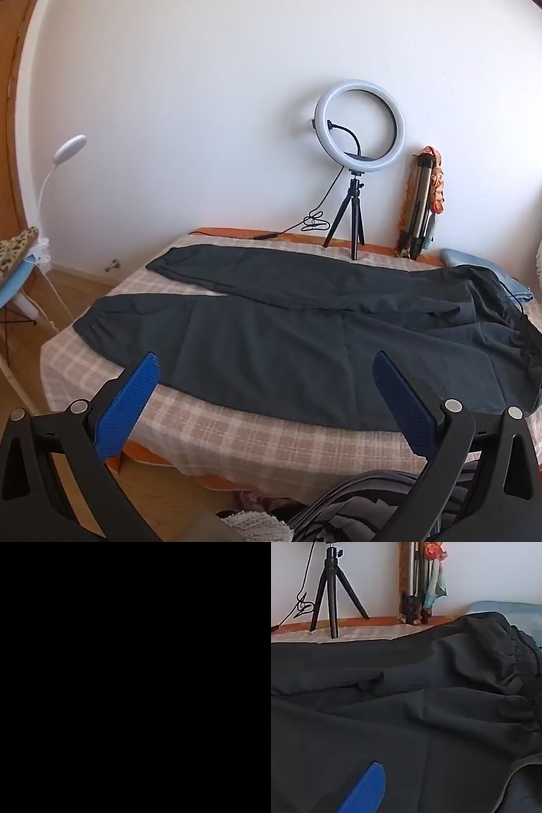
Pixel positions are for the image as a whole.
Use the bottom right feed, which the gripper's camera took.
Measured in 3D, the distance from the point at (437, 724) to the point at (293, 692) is 24.2 centimetres.
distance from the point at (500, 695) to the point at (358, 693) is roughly 20.0 centimetres
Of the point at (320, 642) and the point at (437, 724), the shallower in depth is the point at (437, 724).
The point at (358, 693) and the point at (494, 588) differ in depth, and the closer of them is the point at (358, 693).
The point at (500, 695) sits 38.7 centimetres from the camera.
